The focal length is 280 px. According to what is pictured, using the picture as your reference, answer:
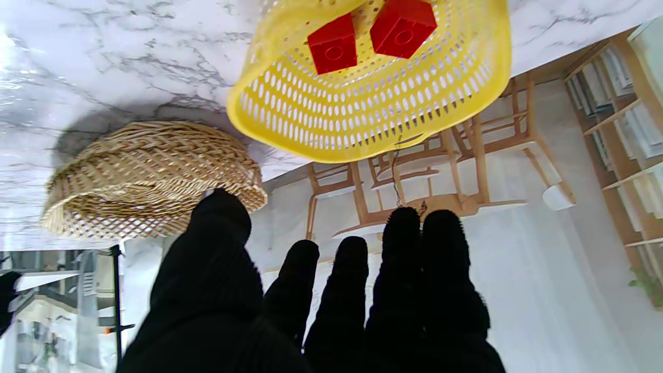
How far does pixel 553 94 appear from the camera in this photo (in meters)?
0.600

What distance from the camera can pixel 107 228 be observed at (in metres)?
0.439

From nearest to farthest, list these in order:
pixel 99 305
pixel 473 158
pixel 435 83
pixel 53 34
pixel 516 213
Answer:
pixel 53 34
pixel 435 83
pixel 516 213
pixel 473 158
pixel 99 305

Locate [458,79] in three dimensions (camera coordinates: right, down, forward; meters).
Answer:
(0.106, -0.094, 0.225)

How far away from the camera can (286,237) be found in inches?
31.24

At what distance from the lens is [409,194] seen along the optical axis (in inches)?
25.69

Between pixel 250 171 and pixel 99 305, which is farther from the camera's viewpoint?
pixel 99 305

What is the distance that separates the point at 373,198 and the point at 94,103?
0.546 m

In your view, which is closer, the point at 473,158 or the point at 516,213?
the point at 516,213

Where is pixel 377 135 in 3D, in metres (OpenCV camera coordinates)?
(0.049, -0.059, 0.269)

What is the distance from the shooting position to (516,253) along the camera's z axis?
553 millimetres

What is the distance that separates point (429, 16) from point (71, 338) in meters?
2.227

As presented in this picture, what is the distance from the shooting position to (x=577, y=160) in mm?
563

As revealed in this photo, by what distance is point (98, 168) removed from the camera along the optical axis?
0.254m

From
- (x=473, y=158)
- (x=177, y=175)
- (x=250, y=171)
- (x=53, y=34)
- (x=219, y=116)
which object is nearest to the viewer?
(x=53, y=34)

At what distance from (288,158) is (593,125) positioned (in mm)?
617

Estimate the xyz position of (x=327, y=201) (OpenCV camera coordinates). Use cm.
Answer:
(0.6, 0.9, 74.8)

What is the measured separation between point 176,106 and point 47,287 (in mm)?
2611

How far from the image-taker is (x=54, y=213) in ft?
1.059

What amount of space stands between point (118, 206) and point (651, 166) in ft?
3.052

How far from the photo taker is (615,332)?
46.8 cm

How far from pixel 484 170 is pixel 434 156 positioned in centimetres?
10.8

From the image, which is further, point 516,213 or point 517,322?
point 516,213
